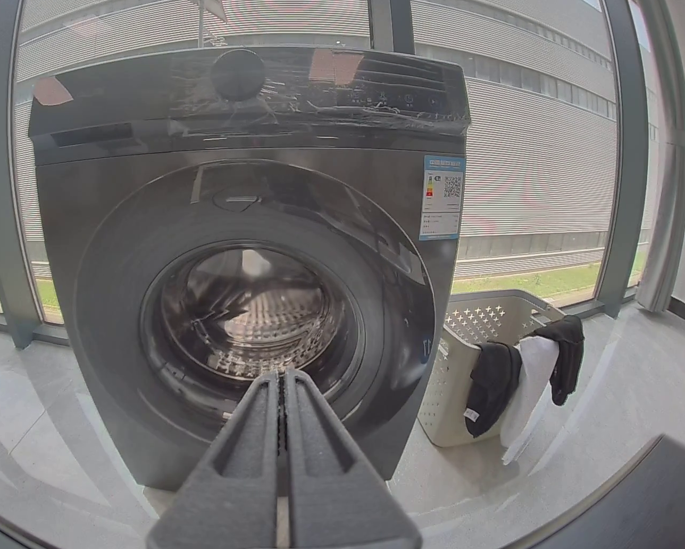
<question>Depth of pixel [368, 372] minus depth of pixel [138, 308]? (Unit: millimeters) Roughly is fine. Spell it out.</question>
<answer>one hundred six millimetres</answer>
<question>Which one is deeper in the image, pixel [451, 91] or pixel [215, 388]?</question>
<answer>pixel [215, 388]</answer>
<question>How far is pixel [168, 123] from where the picture was taken? (Unit: millimeters) Roughly is fine. Spell it out.</question>
<answer>two hundred twenty-six millimetres</answer>
<question>Say the depth of pixel [232, 147]. (Unit: millimeters) Roughly is fine. Spell it out.</question>
<answer>two hundred fifty-nine millimetres</answer>
<question>What depth does the camera see pixel [127, 89] at? (Unit: millimeters) Roughly is fine. Spell it out.</question>
<answer>one hundred ninety-nine millimetres</answer>
